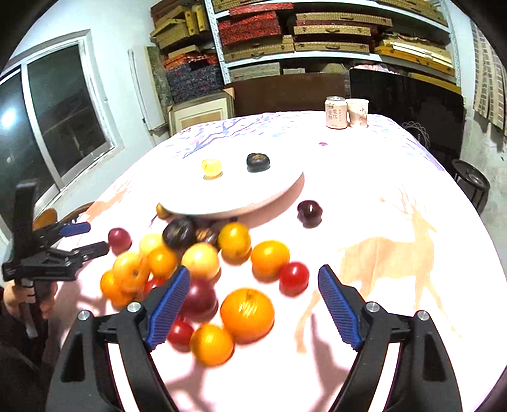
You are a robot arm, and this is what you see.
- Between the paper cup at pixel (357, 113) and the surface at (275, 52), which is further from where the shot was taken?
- The surface at (275, 52).
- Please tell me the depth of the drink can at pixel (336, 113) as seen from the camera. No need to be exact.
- 45cm.
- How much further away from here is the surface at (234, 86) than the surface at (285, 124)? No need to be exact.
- 69cm.
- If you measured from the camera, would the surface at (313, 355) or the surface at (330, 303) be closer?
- The surface at (330, 303).
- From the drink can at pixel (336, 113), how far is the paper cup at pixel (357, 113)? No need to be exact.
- 6cm.
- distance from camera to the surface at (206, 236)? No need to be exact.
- 23cm.
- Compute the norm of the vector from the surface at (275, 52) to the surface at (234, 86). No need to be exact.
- 42cm.
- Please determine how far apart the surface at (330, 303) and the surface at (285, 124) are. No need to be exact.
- 58cm.
